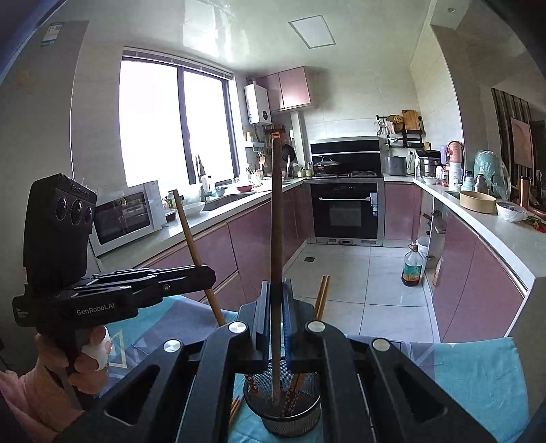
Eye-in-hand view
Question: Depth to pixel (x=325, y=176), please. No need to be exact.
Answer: 227cm

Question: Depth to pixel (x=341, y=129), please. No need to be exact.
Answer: 237cm

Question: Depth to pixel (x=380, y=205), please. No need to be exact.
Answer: 203cm

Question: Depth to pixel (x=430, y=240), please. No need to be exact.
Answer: 131cm

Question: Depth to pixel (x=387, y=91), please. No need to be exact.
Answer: 190cm

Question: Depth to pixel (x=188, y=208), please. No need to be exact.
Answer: 118cm

